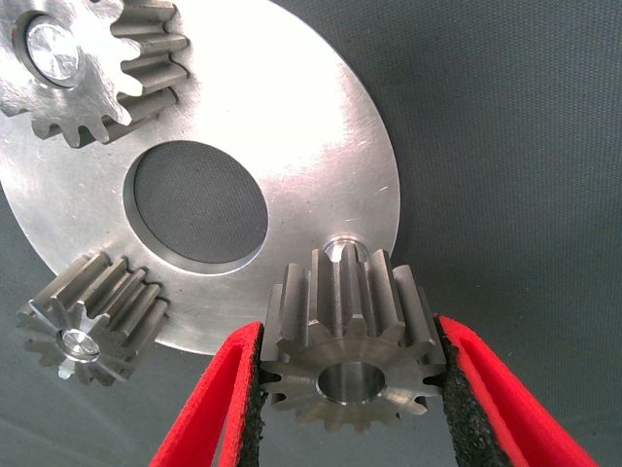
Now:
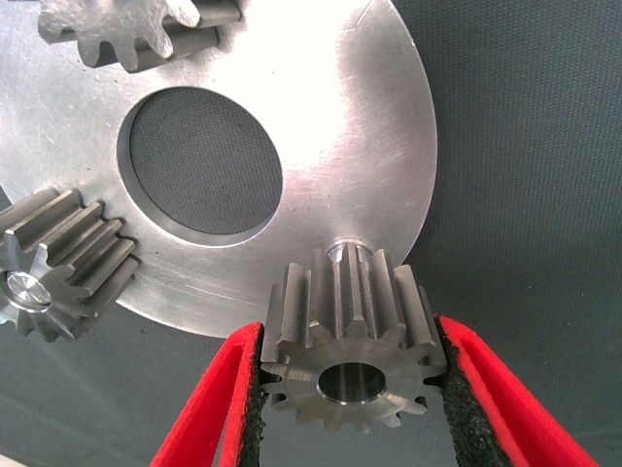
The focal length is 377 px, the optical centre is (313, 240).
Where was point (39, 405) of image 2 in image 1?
[55, 436]
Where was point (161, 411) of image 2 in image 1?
hidden
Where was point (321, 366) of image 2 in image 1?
on the gripper
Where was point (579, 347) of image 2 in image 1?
[528, 331]
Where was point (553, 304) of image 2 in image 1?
[494, 293]
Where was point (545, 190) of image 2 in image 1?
[460, 194]
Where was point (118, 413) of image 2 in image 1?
[126, 436]
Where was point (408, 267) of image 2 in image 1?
on the gripper
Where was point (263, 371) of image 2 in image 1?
on the gripper
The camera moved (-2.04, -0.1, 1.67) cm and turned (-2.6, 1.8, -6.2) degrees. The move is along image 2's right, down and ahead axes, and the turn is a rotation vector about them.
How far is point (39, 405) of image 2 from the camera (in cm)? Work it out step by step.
Match in image 1: (55, 436)
Lens distortion: small
With the camera's turn undone = (55, 436) rotated by (2.6, -1.8, 6.2) degrees = (24, 390)
Disparity in x = 24 - 39 = -15 px
Pixels from centre = 24 - 313 = -289 px
Depth = (focal length · move right - pixels from centre · move ahead) / disparity = (377 · (-2.04) - (-289) · 1.67) / (-15) = (-769.08 - (-482.63)) / (-15) = -286.45 / (-15) = 19.1 cm
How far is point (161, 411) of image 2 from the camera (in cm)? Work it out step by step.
Match in image 1: hidden, so can't triangulate
Estimated depth ≈ 18.2 cm
